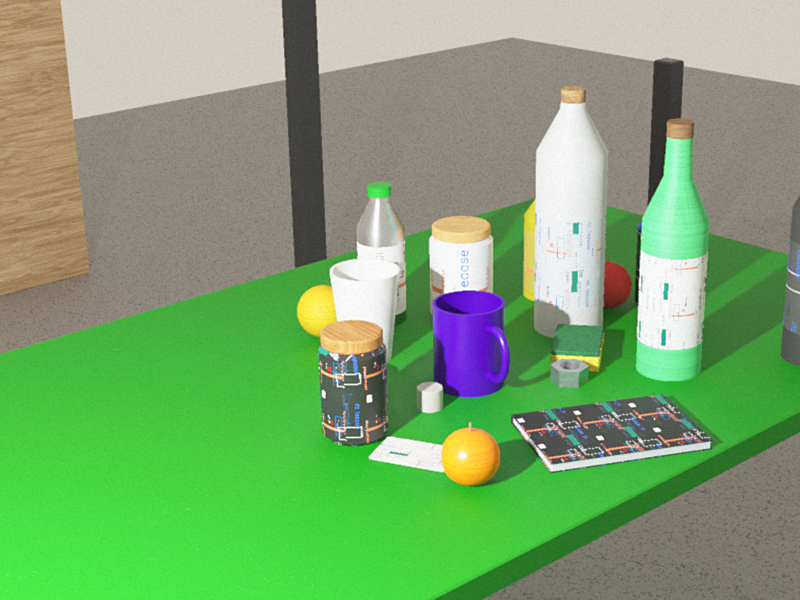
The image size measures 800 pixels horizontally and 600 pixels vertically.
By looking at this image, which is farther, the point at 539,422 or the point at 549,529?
the point at 539,422

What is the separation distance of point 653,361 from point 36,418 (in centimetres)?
71.3

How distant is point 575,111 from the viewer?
168.2 centimetres

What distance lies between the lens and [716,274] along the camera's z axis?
1.97 meters

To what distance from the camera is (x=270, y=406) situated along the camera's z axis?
158.9cm

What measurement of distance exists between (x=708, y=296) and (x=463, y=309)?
0.42 meters

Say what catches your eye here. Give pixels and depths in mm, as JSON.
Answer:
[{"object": "cylinder", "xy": [429, 397], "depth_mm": 1556}, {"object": "jar", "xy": [353, 382], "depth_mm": 1456}]

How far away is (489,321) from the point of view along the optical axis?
5.163 feet

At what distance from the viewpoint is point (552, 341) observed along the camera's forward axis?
5.749 feet

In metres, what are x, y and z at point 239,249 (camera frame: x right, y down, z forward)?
(-0.509, -0.160, 4.414)

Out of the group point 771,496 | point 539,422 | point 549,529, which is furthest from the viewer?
point 771,496

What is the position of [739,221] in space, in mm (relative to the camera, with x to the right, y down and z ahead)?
(1117, -258, 4577)

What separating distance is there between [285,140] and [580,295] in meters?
4.10

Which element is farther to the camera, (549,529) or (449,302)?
(449,302)

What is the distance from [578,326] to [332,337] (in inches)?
15.71

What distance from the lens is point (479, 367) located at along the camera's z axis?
1588 millimetres

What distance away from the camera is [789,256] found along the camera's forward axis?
1646 millimetres

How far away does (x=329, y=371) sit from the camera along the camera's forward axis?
146.1 cm
